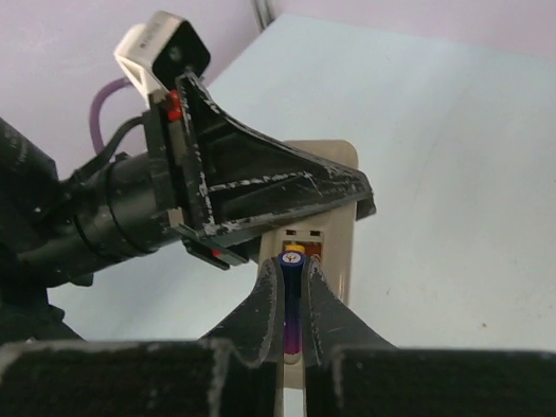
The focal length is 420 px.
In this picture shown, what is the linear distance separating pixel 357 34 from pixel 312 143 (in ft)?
2.022

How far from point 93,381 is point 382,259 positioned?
477 mm

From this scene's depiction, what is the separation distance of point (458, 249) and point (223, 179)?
35.0 centimetres

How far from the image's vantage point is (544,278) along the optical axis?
16.79 inches

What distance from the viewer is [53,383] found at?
0.108 ft

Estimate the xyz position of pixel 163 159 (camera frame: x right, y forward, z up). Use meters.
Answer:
(-0.059, 0.217, 0.025)

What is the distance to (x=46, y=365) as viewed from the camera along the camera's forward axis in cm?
3.4

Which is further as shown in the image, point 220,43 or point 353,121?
point 220,43

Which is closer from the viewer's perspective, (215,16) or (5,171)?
(5,171)

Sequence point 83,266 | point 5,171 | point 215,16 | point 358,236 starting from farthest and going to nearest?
point 215,16
point 358,236
point 83,266
point 5,171

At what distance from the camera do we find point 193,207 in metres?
0.204

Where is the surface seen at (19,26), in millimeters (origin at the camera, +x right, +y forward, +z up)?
(-335, 558, 235)

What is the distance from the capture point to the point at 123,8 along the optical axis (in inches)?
25.84

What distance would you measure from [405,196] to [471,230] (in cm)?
9.3

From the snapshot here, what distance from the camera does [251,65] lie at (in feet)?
2.595

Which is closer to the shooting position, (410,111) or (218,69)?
(410,111)

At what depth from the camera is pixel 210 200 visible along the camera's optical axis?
0.210 m

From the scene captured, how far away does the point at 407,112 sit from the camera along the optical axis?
2.026 feet

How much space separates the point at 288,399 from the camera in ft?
0.338

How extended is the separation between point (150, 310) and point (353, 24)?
0.612 meters

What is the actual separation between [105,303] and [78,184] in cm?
35.9

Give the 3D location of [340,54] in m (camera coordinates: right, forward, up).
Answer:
(0.112, 0.743, 0.275)

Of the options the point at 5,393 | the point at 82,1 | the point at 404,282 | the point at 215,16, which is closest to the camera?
the point at 5,393
